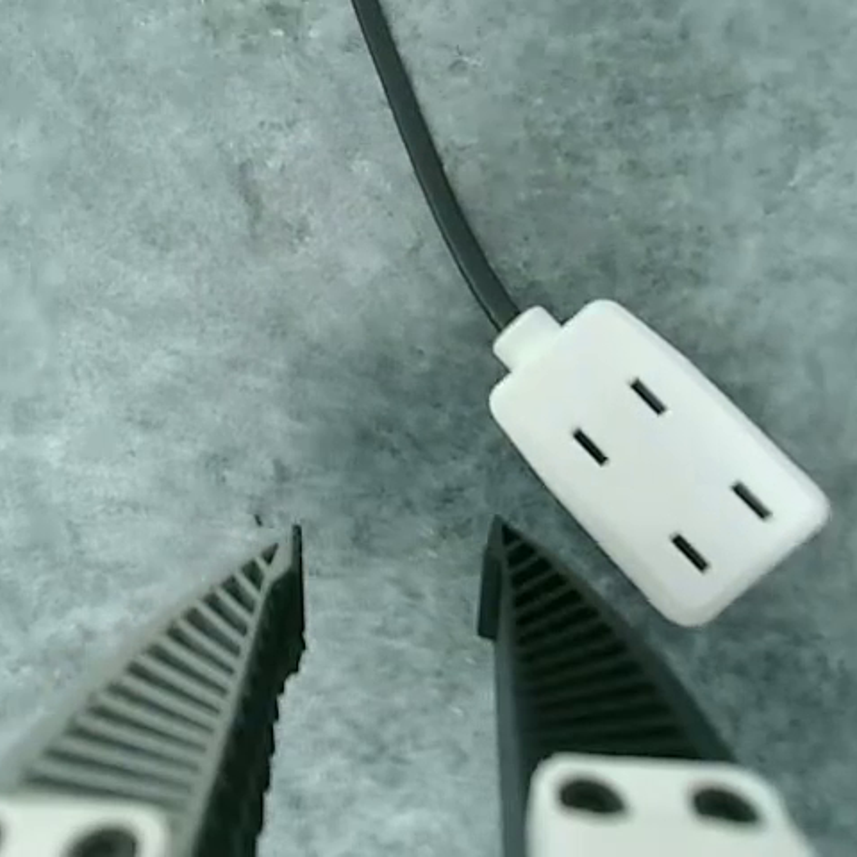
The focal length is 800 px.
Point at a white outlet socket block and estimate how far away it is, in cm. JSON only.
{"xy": [648, 456], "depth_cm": 12.4}
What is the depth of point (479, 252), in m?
0.150
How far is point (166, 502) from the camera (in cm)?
16.2
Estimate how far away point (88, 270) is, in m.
0.168
